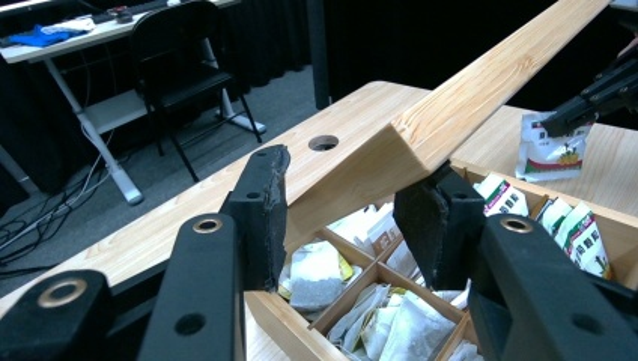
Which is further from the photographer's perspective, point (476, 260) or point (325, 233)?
point (325, 233)

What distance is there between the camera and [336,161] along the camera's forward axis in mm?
482

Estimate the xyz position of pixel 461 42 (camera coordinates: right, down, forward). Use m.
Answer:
(0.347, -0.338, 0.794)

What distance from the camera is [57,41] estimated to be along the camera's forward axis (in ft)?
4.313

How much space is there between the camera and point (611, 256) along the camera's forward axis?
255 millimetres

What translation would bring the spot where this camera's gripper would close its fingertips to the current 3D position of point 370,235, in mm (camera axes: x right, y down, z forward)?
(33, 43, 160)

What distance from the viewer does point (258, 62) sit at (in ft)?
8.294

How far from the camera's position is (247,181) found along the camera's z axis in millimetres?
89

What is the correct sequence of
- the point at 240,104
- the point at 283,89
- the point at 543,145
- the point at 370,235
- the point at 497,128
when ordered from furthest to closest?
the point at 283,89, the point at 240,104, the point at 497,128, the point at 543,145, the point at 370,235

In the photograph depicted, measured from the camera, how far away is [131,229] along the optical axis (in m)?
0.426

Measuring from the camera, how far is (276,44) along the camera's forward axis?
2650 millimetres

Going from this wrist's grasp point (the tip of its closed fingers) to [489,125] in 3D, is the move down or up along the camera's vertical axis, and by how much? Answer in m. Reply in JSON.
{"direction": "up", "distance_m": 0.087}

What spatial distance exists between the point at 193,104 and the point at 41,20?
2.836 ft

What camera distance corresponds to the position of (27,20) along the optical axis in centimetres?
156.9

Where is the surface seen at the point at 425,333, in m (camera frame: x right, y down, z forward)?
(0.067, 0.096, 0.206)

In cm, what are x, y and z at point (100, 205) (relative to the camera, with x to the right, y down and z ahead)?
(-109.2, 12.2, 161.5)

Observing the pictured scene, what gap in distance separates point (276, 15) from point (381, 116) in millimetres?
2369

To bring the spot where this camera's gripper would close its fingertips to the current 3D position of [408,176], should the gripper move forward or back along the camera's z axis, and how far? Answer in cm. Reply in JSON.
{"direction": "back", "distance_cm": 3.4}

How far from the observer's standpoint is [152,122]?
6.385ft

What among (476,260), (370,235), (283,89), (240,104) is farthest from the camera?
(283,89)

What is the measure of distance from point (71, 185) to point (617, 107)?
222.2 cm

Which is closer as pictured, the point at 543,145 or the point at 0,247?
the point at 543,145

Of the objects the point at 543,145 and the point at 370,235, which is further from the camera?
the point at 543,145

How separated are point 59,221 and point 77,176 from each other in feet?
1.304

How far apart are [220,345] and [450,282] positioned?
0.205 feet

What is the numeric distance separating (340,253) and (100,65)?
2100 millimetres

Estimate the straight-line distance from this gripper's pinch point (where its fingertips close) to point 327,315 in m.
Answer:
0.136
